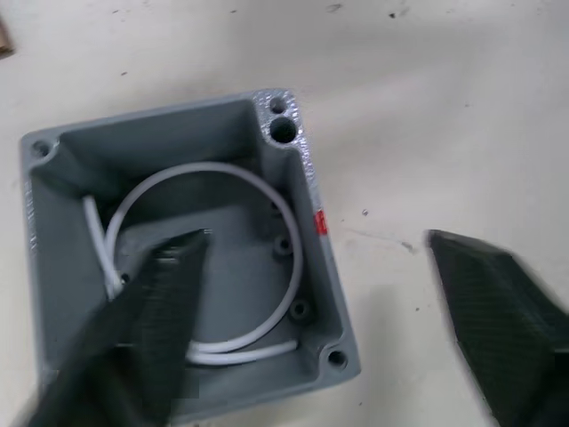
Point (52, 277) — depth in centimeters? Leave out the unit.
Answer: 8.8
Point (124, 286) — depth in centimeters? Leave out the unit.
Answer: 6.8
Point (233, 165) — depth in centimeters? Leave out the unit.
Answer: 12.0
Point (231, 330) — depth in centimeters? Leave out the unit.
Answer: 11.4
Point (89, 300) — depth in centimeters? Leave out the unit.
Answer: 10.0
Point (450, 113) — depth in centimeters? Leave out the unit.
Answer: 14.6
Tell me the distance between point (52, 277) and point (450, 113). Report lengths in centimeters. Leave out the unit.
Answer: 15.3
